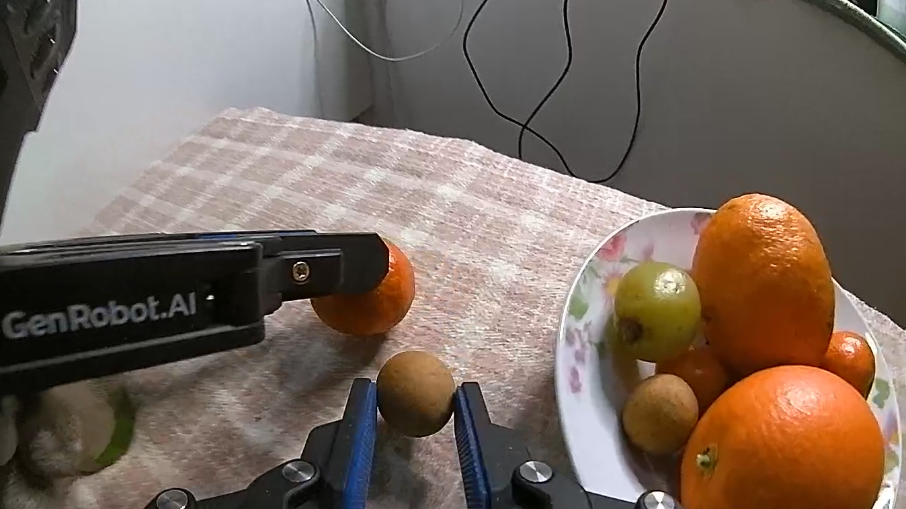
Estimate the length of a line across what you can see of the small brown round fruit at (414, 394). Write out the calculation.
True size ≈ 2.7 cm
Edges: (408, 437), (421, 350)
Apparent size = √((421 − 408)² + (437 − 350)²) = 88 px
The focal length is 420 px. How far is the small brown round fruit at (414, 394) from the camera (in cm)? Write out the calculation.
Depth = focal length × true size ÷ apparent size = 420 × 2.7 ÷ 88 = 12.9 cm
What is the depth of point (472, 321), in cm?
17.0
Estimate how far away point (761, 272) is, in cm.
9.5
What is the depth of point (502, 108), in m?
0.48
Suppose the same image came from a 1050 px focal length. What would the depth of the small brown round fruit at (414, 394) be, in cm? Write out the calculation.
Depth = focal length × true size ÷ apparent size = 1050 × 2.7 ÷ 88 = 32.2 cm
